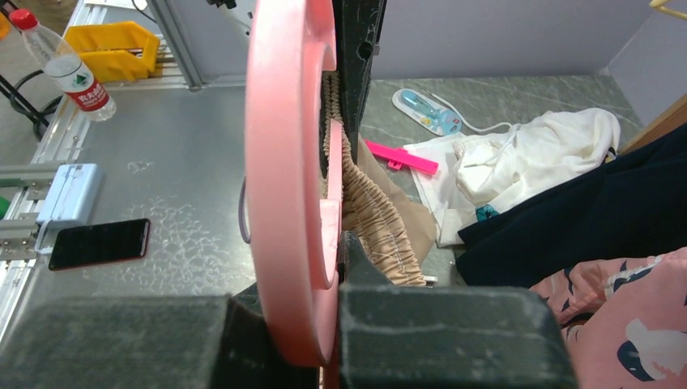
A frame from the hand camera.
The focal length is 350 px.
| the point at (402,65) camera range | 32.1 inches |
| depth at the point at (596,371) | 13.2 inches |
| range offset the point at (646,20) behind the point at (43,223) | 6.9 inches |
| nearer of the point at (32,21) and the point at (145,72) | The point at (32,21) |
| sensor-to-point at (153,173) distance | 26.9 inches |
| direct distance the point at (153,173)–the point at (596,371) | 29.2 inches |
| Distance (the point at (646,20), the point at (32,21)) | 47.3 inches |
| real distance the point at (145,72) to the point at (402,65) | 23.3 inches |
